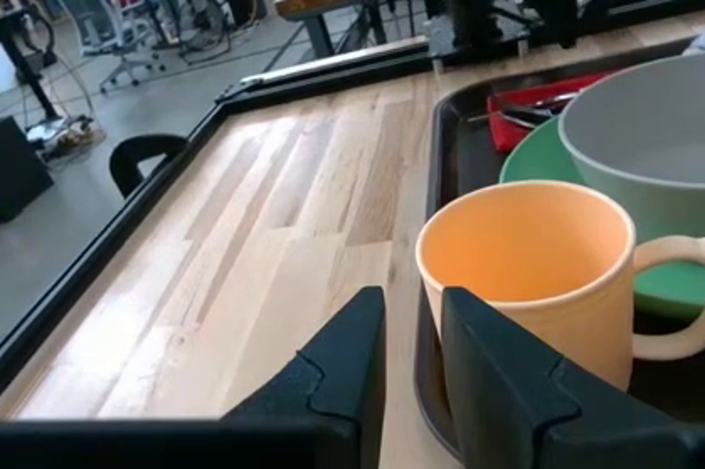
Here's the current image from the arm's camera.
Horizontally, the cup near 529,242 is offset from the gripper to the right.
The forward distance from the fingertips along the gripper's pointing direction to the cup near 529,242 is 139 millimeters.
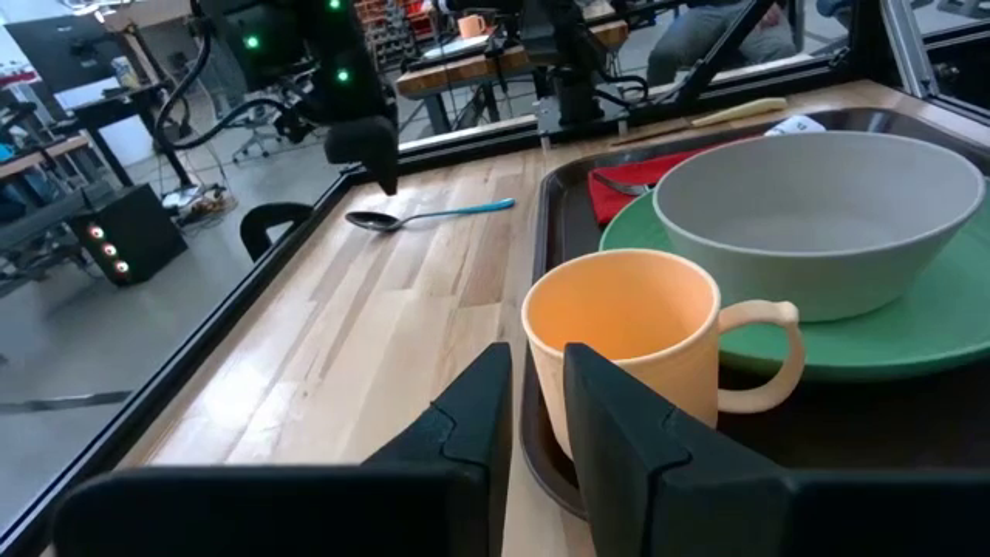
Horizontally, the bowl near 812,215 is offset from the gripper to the right.
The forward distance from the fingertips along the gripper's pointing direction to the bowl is 262 millimeters.
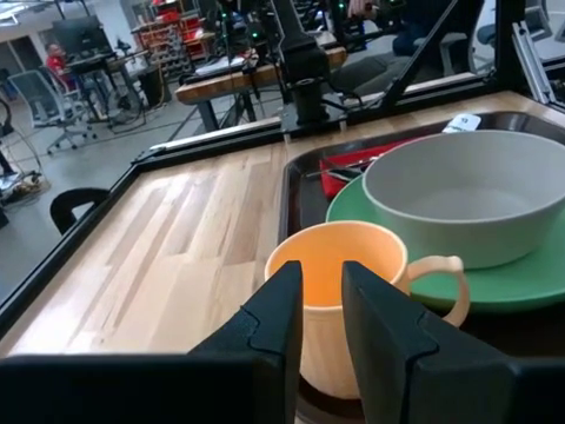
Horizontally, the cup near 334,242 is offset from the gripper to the right.
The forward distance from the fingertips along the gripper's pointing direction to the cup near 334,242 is 143 millimeters.
